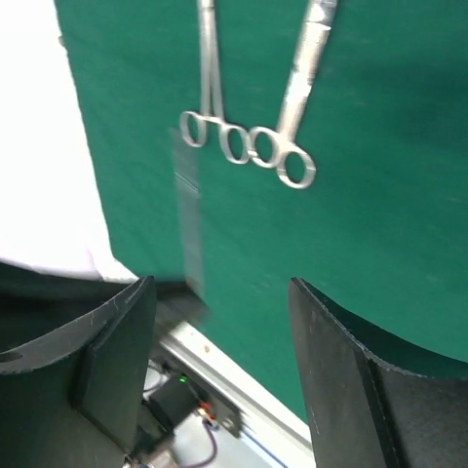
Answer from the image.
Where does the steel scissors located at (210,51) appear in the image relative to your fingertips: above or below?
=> above
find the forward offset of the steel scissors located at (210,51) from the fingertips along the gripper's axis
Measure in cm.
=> 17.3 cm
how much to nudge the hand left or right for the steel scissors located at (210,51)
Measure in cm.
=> 0.9 cm left
